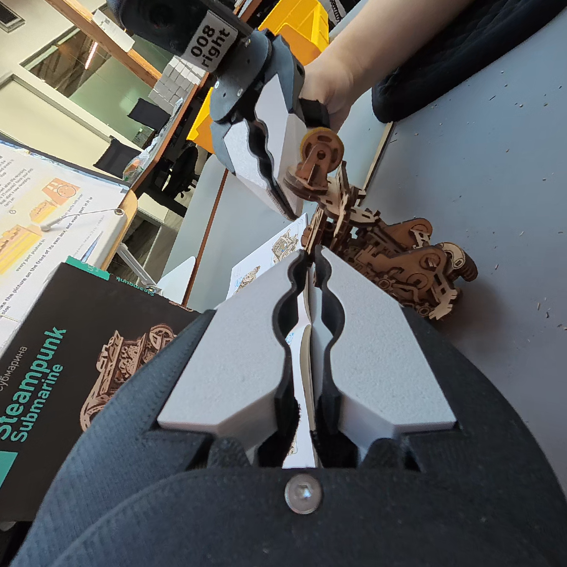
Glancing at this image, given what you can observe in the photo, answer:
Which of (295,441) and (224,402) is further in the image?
(295,441)

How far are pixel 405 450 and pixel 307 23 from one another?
2.475 feet

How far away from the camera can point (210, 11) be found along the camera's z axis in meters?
0.215

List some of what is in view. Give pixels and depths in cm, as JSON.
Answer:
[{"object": "kit box", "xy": [65, 368], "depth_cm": 28.1}, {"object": "half-built wooden model", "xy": [395, 260], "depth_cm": 15.4}]

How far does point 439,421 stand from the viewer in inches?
2.45

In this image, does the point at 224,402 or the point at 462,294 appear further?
the point at 462,294

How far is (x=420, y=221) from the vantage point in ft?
0.545

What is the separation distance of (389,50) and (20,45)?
627.2 centimetres

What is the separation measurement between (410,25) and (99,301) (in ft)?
1.269

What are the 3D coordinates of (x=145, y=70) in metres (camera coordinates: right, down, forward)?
(-1.753, -2.754, 4.150)

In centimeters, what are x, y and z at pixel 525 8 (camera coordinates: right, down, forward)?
(18.8, -21.3, 21.8)

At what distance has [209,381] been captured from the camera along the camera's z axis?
0.076 metres

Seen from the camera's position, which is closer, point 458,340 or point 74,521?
point 74,521

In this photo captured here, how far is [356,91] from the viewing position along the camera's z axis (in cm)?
29.2

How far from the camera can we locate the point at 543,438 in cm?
12.5

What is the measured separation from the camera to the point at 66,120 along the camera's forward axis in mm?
4573

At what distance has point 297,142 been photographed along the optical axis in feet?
0.634

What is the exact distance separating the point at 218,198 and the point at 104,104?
5.811m
